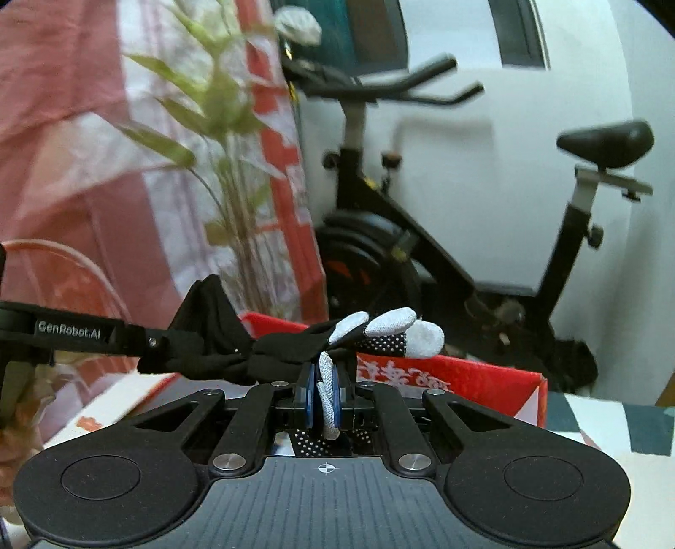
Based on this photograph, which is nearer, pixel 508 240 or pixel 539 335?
pixel 539 335

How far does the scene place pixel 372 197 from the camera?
795mm

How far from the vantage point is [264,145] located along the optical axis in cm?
63.3

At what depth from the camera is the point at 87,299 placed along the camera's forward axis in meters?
0.40

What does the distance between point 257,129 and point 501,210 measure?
0.74m

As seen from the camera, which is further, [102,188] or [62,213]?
[102,188]

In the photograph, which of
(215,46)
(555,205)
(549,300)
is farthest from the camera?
(555,205)

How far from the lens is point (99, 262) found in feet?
1.33

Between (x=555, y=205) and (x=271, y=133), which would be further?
(x=555, y=205)

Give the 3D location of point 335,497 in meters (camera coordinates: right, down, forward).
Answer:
(0.002, 0.036, 0.048)

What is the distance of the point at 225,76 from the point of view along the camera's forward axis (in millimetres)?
504

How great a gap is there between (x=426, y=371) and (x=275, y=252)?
53.8cm

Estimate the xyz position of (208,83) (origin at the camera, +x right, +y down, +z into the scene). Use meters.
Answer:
(-0.221, -0.409, 0.481)

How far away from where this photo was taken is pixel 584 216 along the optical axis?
491 mm

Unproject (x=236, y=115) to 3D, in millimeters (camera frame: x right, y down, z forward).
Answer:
(-177, -367, 555)

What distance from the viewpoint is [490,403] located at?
226mm

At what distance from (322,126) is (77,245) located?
0.94 metres

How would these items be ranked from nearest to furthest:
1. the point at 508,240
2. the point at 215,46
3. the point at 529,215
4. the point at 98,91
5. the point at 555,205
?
the point at 98,91, the point at 215,46, the point at 555,205, the point at 529,215, the point at 508,240

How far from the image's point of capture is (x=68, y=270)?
364 millimetres

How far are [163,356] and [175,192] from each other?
16.69 inches

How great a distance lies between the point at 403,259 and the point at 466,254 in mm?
335

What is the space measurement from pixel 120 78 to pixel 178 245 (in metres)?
0.33

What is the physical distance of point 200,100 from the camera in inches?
18.93
